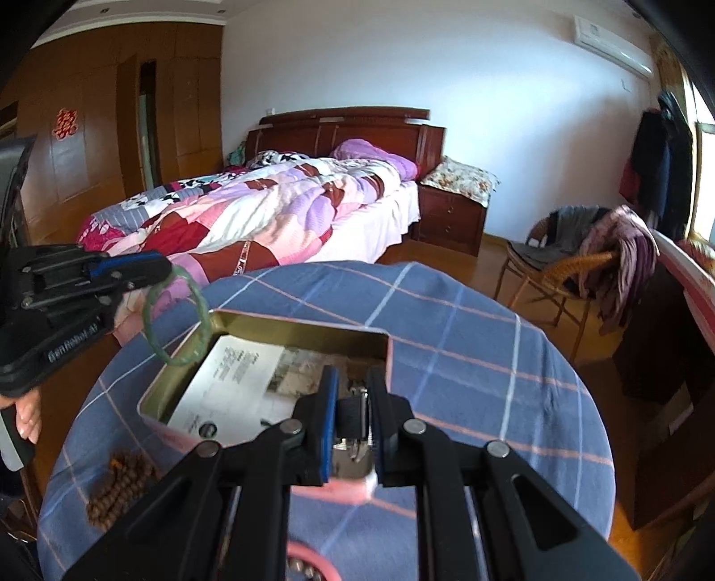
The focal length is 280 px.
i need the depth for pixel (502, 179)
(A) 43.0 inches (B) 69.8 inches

(B)

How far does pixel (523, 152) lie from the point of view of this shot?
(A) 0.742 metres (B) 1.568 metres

(B)

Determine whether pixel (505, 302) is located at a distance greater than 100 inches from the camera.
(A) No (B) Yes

(A)

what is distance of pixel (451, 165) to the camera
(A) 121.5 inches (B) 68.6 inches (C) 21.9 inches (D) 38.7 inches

(B)

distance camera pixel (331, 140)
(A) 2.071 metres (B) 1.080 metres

(A)

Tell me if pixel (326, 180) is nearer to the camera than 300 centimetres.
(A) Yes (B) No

(A)

